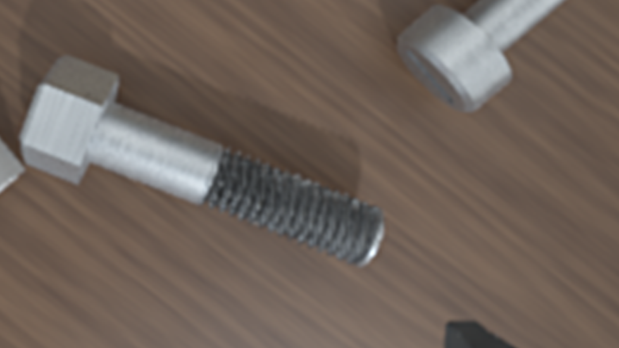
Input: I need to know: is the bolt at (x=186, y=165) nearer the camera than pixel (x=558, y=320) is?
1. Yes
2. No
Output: 1.
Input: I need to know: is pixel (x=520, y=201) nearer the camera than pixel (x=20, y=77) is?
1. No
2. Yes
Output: 1.
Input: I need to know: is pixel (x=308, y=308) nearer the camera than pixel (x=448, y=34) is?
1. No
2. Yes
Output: 1.
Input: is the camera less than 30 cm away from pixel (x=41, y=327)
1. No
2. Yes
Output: 2.
